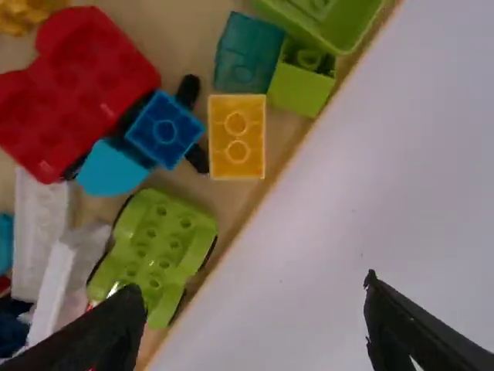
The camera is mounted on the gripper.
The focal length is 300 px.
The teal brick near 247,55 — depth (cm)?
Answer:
The camera is 16.9 centimetres from the teal brick near 247,55.
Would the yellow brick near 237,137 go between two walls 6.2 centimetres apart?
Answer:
yes
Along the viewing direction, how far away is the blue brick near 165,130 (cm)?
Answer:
That's 17.0 centimetres.
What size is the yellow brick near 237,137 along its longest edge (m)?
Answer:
Around 0.048 metres, longest side.
